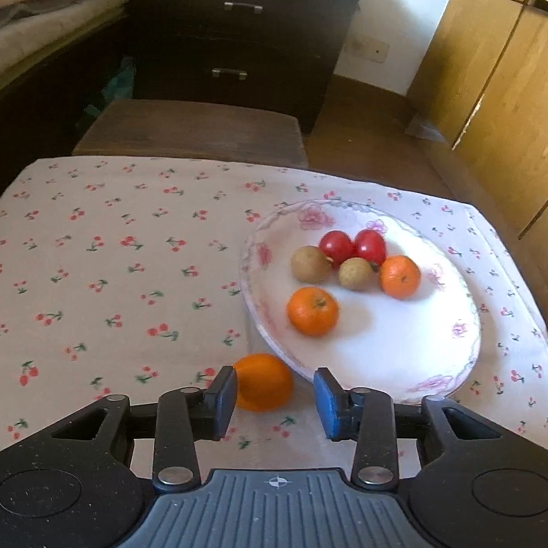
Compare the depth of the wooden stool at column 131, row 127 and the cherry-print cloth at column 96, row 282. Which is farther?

wooden stool

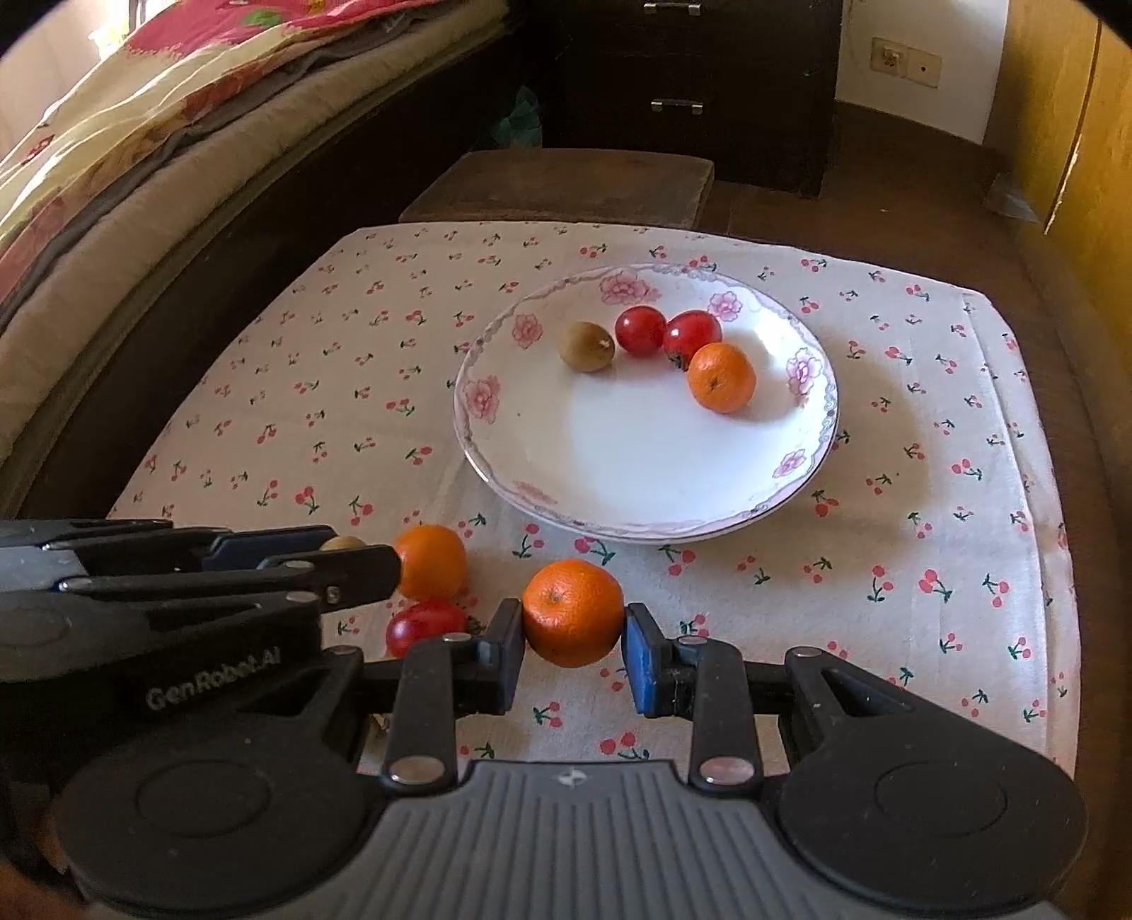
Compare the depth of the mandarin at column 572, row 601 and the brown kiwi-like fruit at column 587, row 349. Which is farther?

brown kiwi-like fruit

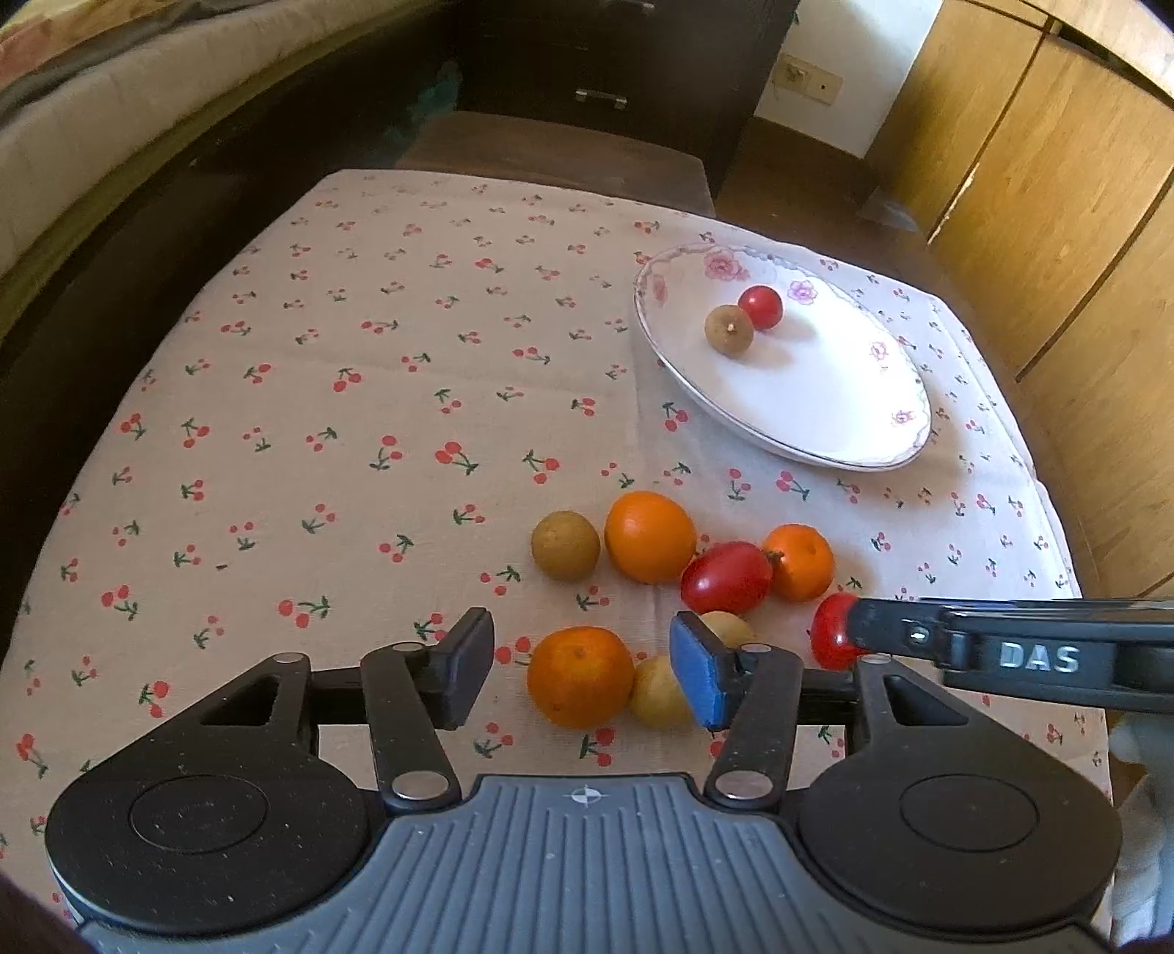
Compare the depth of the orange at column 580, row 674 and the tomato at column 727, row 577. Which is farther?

tomato

